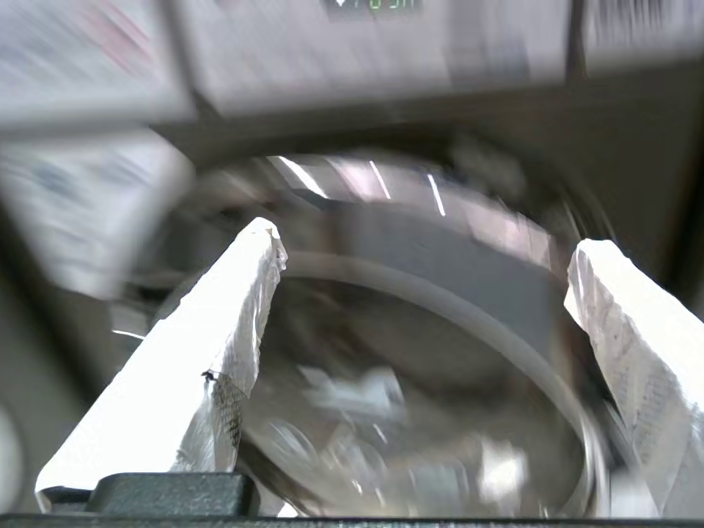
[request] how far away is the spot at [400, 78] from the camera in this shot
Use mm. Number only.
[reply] 359
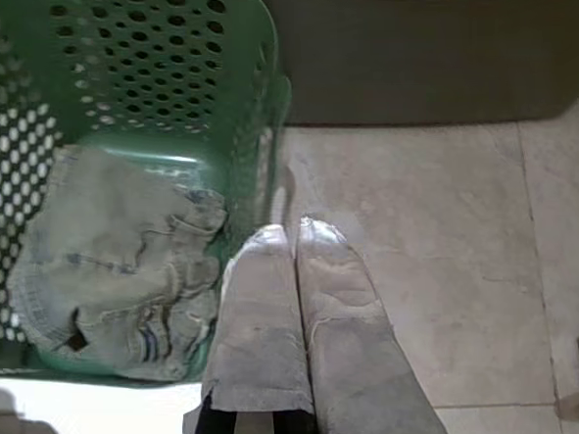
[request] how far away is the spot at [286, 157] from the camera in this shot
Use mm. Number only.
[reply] 867
